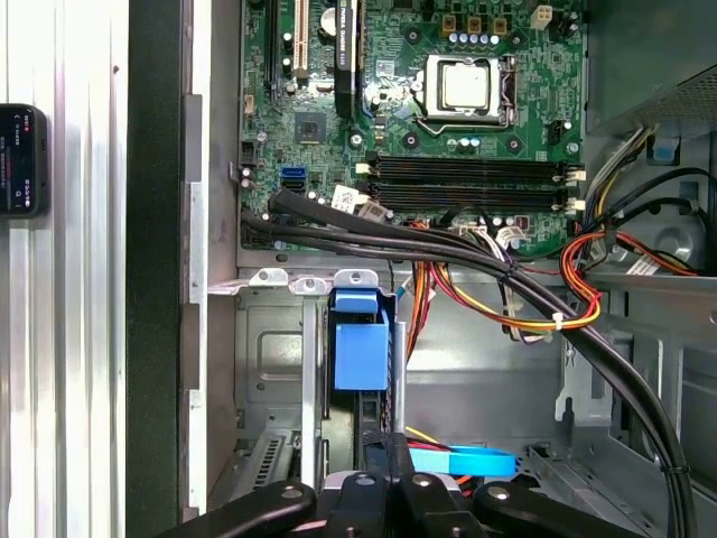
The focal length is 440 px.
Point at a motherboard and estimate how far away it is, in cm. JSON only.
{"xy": [392, 111], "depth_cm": 31.6}
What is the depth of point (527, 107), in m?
0.320
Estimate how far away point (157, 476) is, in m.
0.156
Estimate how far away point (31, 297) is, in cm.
32.4
